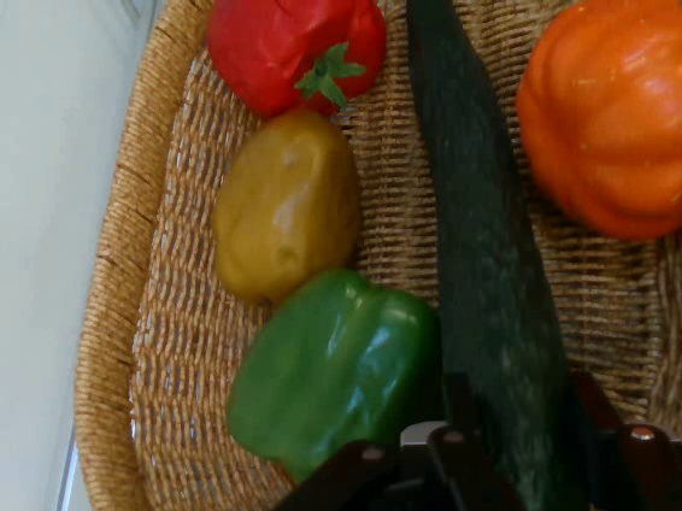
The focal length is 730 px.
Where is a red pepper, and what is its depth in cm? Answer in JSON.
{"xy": [299, 50], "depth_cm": 31.3}
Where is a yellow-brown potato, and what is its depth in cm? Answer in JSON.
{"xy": [287, 205], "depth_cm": 29.5}
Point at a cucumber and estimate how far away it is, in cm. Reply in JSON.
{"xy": [482, 266], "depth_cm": 22.6}
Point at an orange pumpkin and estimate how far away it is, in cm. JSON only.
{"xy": [629, 115], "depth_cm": 22.3}
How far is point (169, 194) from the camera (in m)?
0.34
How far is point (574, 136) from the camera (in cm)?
23.8
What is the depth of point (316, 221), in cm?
29.9
